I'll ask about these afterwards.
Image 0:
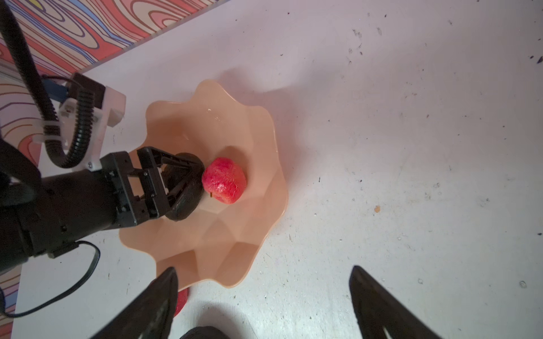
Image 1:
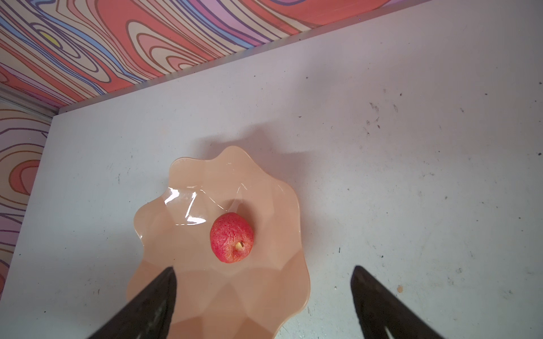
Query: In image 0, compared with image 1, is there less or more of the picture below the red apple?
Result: more
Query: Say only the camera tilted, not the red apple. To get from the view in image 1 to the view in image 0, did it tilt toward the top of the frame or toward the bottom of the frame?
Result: toward the bottom of the frame
